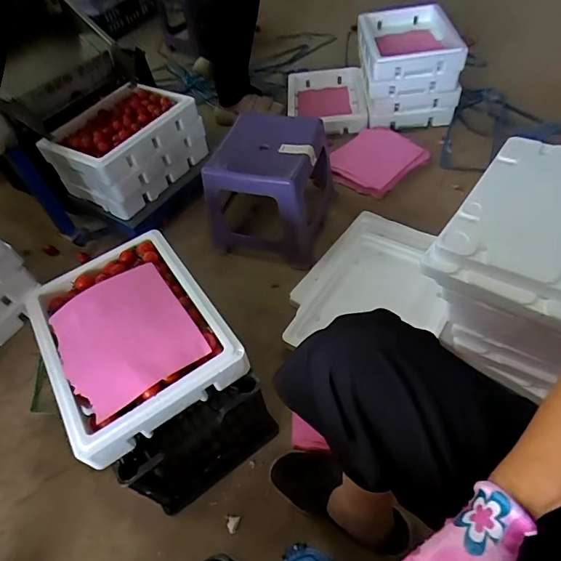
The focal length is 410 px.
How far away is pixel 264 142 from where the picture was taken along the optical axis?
105.1 cm

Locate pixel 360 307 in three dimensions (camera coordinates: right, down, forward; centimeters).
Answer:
(18.2, 6.1, 94.8)

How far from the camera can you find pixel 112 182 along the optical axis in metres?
1.047

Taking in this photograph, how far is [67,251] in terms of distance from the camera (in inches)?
48.82

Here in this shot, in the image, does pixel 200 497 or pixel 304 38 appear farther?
pixel 304 38

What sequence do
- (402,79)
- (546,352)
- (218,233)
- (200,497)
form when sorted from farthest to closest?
(402,79) → (218,233) → (200,497) → (546,352)

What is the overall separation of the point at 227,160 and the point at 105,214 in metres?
0.390

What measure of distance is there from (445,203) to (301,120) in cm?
45.4

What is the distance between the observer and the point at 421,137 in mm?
1335

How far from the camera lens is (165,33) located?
7.642 feet

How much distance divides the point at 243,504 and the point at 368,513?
0.246m

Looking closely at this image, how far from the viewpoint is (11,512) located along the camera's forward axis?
2.541 ft

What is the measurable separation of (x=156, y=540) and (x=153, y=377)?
33.1cm

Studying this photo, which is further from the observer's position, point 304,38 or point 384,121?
point 304,38

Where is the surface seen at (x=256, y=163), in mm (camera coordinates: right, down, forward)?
(-65, -313, 1107)

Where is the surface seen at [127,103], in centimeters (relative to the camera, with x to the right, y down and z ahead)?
(-44.0, -50.9, 119.2)

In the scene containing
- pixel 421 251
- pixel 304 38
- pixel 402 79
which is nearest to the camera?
pixel 421 251

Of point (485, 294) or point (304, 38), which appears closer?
point (485, 294)

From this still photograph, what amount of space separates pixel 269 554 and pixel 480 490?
1.623 ft

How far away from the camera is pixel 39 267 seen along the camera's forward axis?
124.3 centimetres

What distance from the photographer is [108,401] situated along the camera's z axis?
23.45 inches

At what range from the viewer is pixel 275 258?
3.539ft

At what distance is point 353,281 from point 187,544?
0.611m
